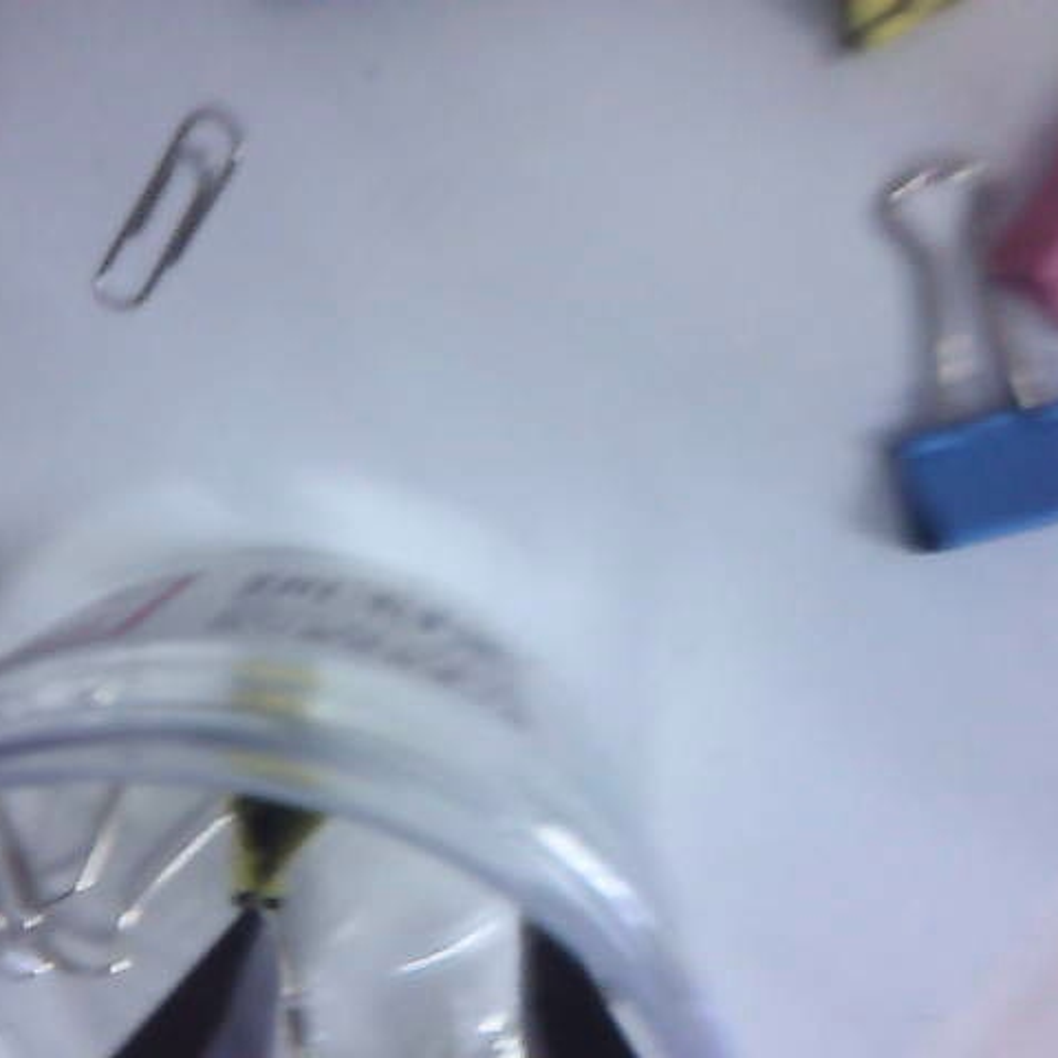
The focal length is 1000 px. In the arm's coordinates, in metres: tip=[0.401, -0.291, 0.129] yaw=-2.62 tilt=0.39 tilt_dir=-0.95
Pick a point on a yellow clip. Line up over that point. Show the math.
Yellow clip: pixel (272, 849)
Spot straight below the gripper: (437, 789)
Offset right in the picture ≈ -0.023 m
Offset up in the picture ≈ -0.011 m
Picture right, in the arm's axes = (cos(yaw), sin(yaw)) = (cos(-2.62), sin(-2.62)) = (-0.867, -0.498)
Picture up, in the arm's axes = (-sin(yaw), cos(yaw)) = (0.498, -0.867)
Move = offset right * picture right + offset up * picture up = -0.023 * (-0.867, -0.498) + (-0.011) * (0.498, -0.867) = (0.014, 0.021) m
New position = tip + move = (0.401, -0.291) + (0.014, 0.021) = (0.415, -0.270) m
Length of the move = sqrt(0.014^2 + 0.021^2) = 0.025 m
Already lined up (within 0.02 m)? 0.025 >= 0.02, so no
